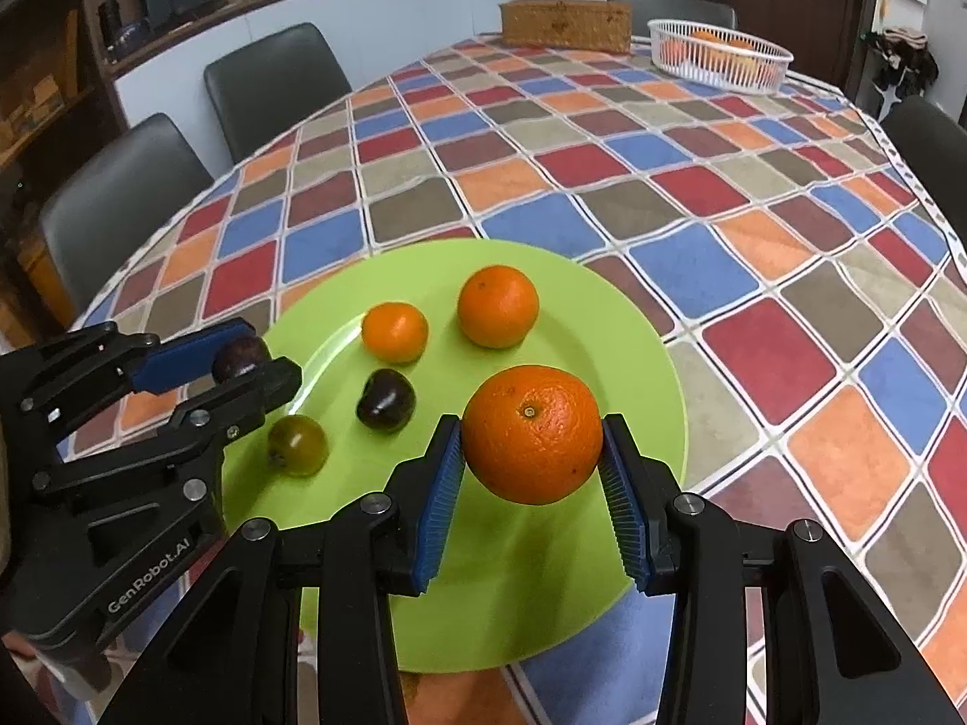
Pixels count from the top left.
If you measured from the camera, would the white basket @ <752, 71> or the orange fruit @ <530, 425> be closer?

The orange fruit

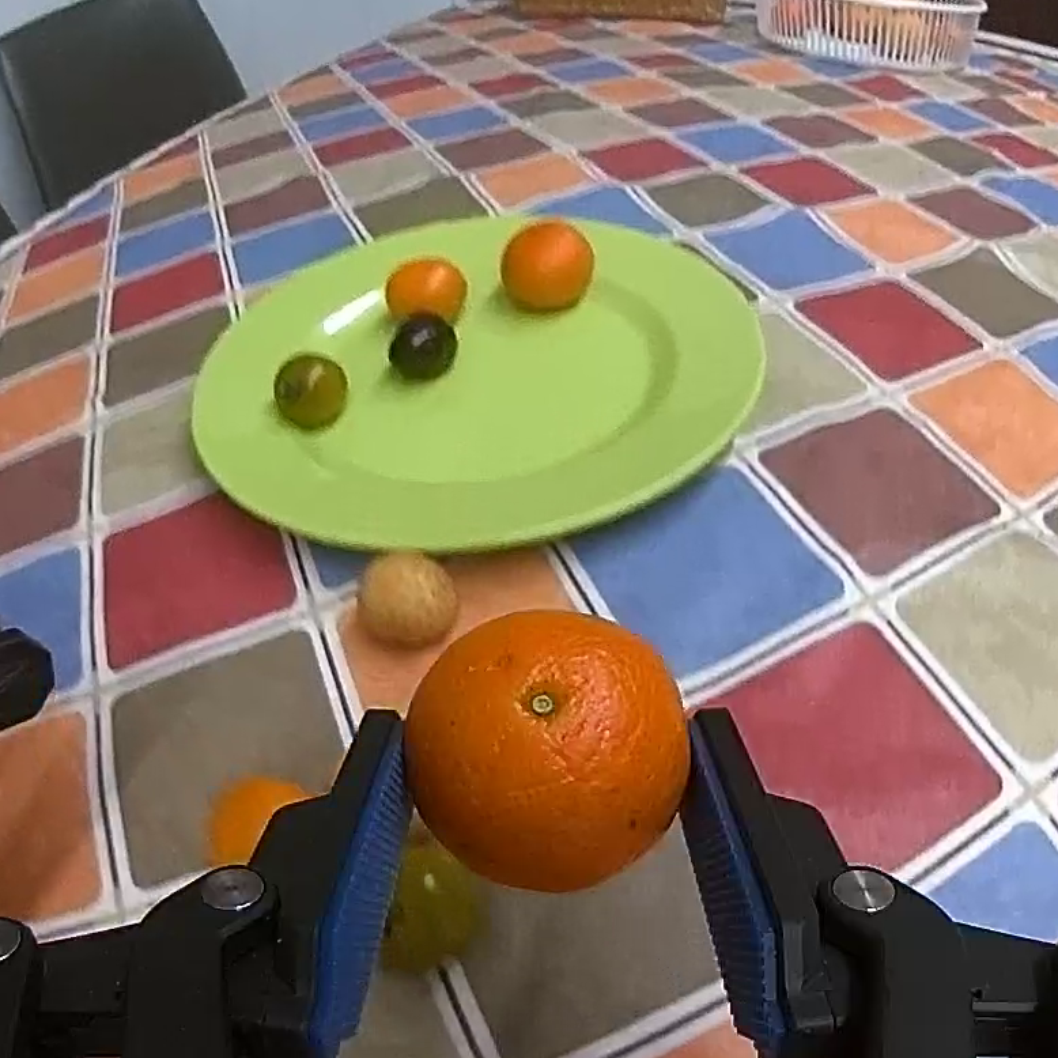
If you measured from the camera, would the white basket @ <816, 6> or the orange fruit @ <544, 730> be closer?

The orange fruit

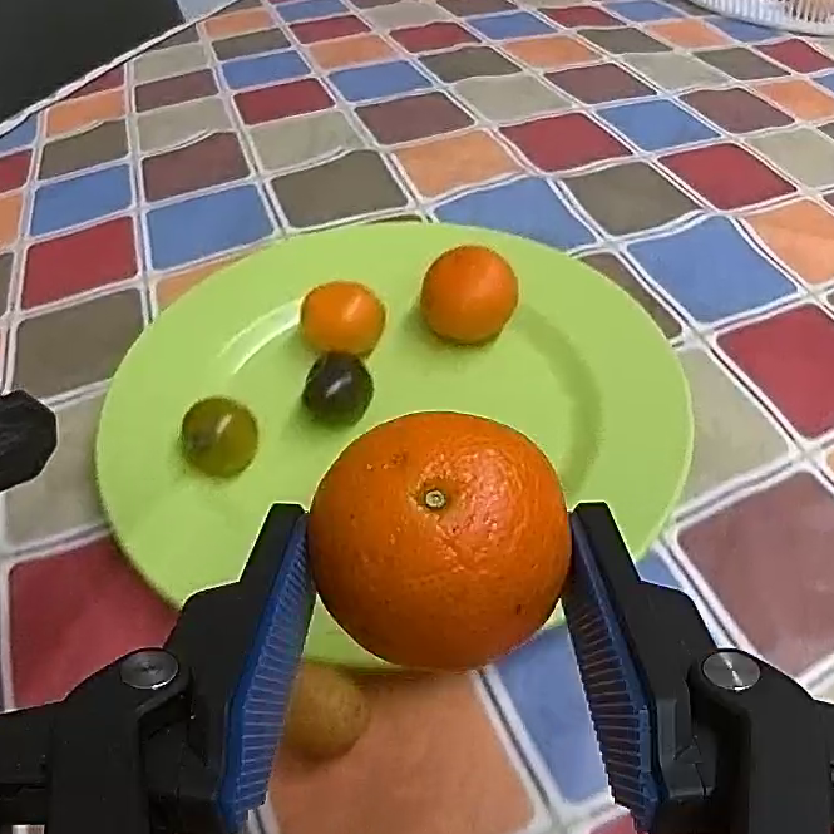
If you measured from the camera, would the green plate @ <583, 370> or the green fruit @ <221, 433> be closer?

The green fruit

